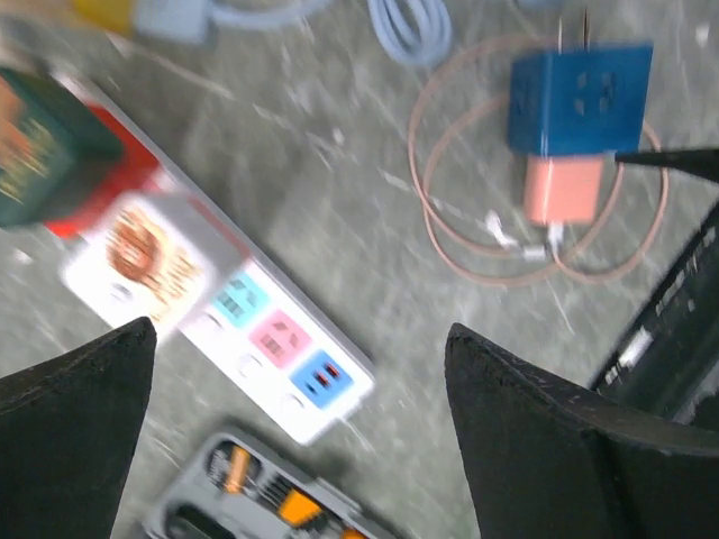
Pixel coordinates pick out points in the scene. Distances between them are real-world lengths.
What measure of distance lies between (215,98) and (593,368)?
344 millimetres

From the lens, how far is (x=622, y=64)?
275mm

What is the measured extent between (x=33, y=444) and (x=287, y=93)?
296 mm

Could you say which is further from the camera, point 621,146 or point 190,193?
point 190,193

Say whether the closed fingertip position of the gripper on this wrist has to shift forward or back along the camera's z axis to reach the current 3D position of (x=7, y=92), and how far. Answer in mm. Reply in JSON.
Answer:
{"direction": "forward", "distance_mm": 42}

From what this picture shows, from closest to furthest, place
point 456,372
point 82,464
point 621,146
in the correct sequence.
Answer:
point 82,464
point 456,372
point 621,146

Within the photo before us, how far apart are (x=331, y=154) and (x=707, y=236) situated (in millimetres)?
272

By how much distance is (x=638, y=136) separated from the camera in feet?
0.947

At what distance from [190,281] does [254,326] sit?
0.131m

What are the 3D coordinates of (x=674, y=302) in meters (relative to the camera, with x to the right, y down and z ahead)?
(0.229, 0.024, 0.371)

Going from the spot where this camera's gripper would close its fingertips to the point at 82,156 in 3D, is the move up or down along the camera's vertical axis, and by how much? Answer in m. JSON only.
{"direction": "up", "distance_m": 0.068}

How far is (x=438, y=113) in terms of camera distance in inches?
13.34

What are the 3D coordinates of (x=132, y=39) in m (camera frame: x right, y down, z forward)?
(-0.157, -0.159, 0.322)

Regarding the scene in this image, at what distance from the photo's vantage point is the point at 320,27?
325mm

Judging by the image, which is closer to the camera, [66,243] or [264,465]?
[66,243]

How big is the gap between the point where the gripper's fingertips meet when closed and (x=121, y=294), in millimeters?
106

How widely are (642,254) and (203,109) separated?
0.330m

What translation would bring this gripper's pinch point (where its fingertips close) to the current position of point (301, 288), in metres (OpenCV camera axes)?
(-0.026, -0.004, 0.215)

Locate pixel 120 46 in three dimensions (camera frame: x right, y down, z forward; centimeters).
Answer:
(-16.6, -15.5, 32.3)

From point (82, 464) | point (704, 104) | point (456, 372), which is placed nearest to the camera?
point (82, 464)

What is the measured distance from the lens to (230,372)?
343 mm

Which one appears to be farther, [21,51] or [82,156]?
[21,51]

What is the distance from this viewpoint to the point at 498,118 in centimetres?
34.1

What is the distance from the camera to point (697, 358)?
1.244 feet

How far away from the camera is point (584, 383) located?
385mm

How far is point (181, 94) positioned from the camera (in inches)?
13.04
